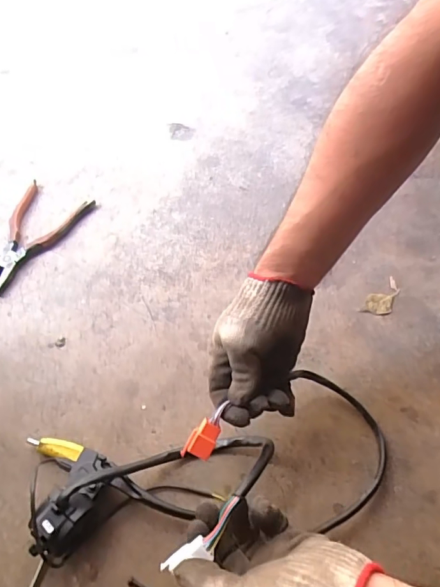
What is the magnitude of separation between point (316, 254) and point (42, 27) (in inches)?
30.00

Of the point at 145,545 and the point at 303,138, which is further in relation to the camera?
the point at 303,138

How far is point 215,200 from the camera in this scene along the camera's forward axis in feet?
2.218

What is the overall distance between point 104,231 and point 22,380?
238mm

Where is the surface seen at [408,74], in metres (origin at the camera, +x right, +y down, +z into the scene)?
(0.131, -0.152, 0.308)

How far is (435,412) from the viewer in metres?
0.507

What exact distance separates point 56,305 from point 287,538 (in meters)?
0.398

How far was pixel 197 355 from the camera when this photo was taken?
544mm

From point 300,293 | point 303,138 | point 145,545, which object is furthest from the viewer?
point 303,138

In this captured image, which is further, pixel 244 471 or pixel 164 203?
pixel 164 203

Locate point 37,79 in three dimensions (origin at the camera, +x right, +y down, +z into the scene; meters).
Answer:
(-0.424, -0.497, 1.010)

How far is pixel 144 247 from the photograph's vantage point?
63.3 cm

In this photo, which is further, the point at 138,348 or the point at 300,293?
the point at 138,348

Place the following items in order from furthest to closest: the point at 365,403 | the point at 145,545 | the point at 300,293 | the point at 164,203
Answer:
the point at 164,203 > the point at 365,403 > the point at 145,545 > the point at 300,293

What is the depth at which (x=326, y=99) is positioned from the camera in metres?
0.800

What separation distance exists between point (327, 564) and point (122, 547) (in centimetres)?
23.6

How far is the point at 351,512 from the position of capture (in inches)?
17.39

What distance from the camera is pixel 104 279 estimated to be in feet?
1.986

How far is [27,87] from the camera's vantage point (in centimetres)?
101.0

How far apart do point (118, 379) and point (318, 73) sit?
27.14 inches

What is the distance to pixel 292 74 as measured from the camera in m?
0.844

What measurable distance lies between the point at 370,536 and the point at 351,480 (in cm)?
5.3

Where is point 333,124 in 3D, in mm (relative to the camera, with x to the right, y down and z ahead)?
(89, -133, 347)
